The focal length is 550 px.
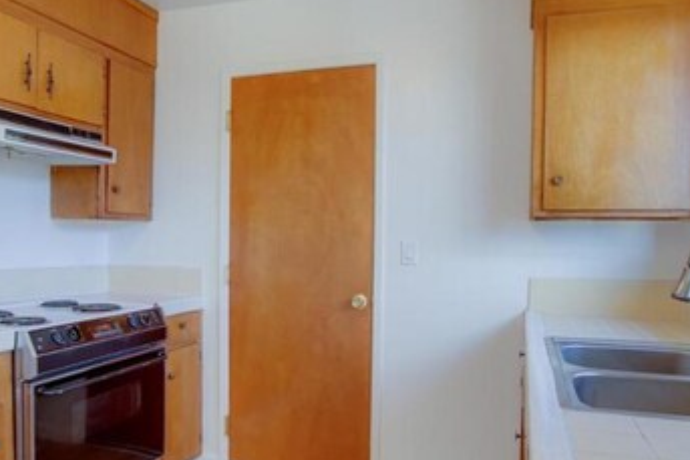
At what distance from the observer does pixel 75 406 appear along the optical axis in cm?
205

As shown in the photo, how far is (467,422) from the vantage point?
248cm

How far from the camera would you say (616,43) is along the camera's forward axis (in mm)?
2063

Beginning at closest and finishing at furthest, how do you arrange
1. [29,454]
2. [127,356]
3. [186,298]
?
1. [29,454]
2. [127,356]
3. [186,298]

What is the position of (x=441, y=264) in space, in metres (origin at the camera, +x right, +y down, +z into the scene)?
(0.44, 0.16, 2.53)

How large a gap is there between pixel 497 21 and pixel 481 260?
106 cm

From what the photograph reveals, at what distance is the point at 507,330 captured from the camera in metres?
2.44

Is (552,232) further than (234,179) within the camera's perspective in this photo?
No

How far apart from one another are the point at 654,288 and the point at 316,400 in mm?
1577

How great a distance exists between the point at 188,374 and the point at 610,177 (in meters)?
2.12

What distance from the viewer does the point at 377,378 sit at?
2587 mm

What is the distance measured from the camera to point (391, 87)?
2616mm

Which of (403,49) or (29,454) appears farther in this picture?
(403,49)

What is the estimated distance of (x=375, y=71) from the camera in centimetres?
263

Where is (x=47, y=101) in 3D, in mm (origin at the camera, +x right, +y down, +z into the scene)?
(-1259, -540, 2329)

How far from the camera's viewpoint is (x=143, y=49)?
2.91m

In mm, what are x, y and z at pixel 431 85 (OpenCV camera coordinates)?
(394, -659, 2558)

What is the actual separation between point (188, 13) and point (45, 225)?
1.34 metres

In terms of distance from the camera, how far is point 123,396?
7.55 ft

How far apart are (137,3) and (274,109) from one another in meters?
0.91

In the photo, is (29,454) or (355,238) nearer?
(29,454)

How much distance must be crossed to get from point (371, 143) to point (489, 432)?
143cm

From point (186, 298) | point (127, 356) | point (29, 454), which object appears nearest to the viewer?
point (29, 454)
